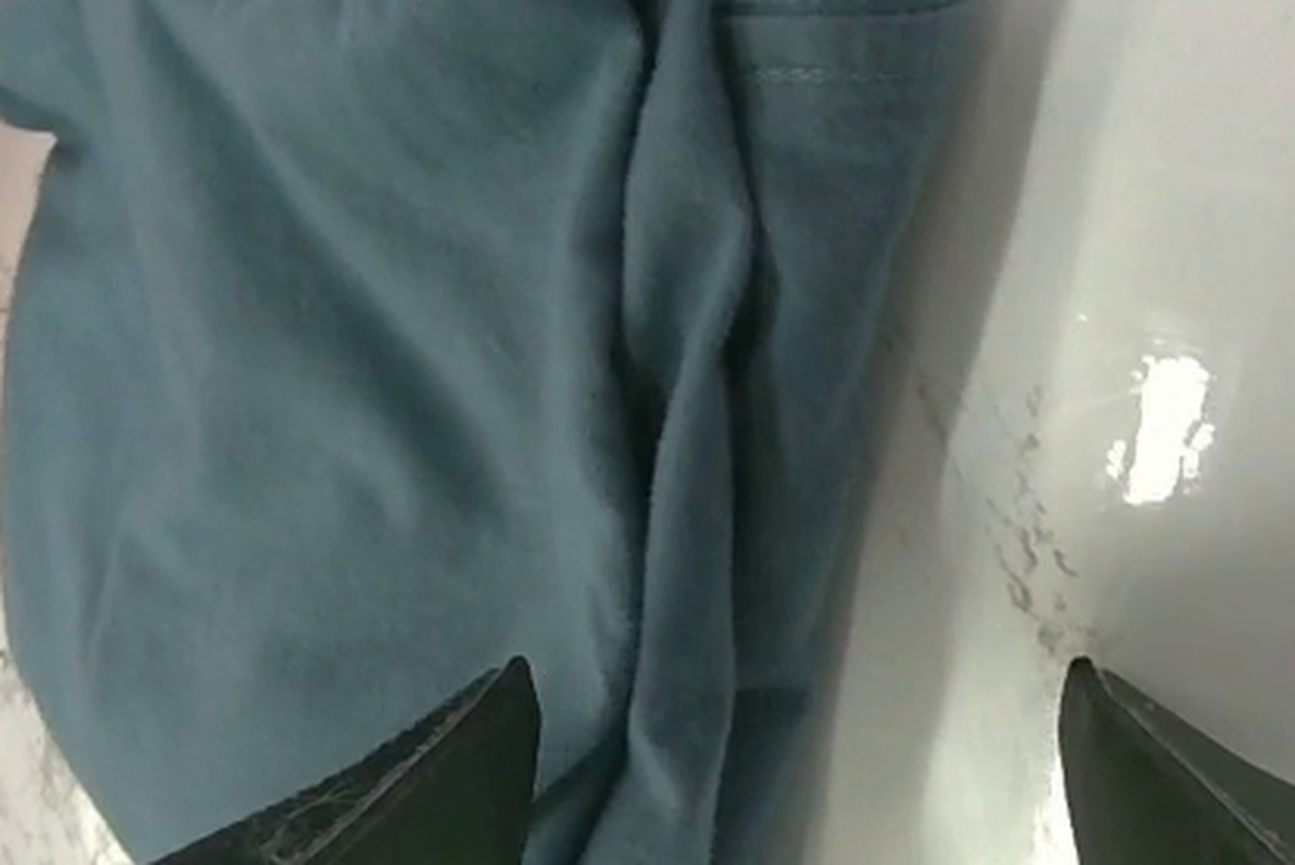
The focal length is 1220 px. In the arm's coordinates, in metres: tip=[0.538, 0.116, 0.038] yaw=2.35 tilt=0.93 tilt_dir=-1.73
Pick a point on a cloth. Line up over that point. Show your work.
Cloth: pixel (454, 279)
Spot straight below the gripper: (913, 656)
Gap right in the image ~ -0.048 m
Gap up in the image ~ 0.051 m
Image right, in the arm's axes = (cos(yaw), sin(yaw)) = (cos(2.35), sin(2.35)) = (-0.703, 0.711)
Image up, in the arm's axes = (-sin(yaw), cos(yaw)) = (-0.711, -0.703)
Move = gap right * image right + gap up * image up = -0.048 * (-0.703, 0.711) + 0.051 * (-0.711, -0.703) = (-0.003, -0.070) m
New position = tip + move = (0.538, 0.116) + (-0.003, -0.070) = (0.535, 0.046) m
Length of the move = sqrt((-0.003)**2 + (-0.070)**2) = 0.070 m
Lined up before the move (within 0.02 m)? 0.070 >= 0.02, so no
